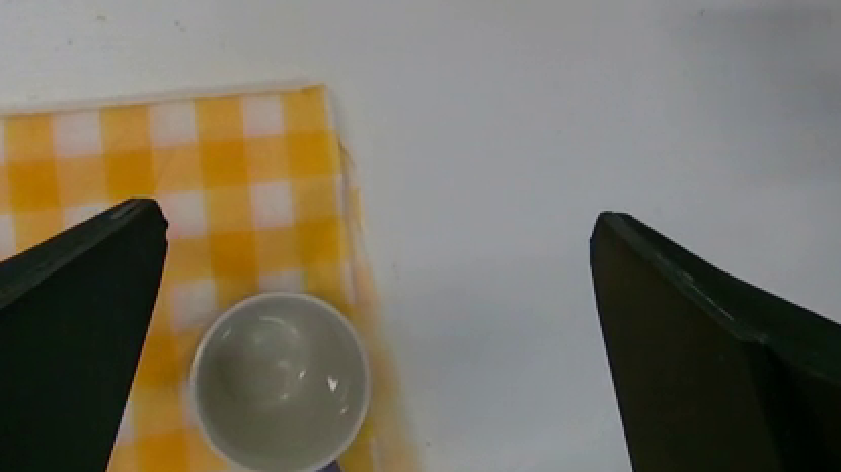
Relative to my fingertips, how far to the side is the cup? No need to be exact. Left by 6 centimeters
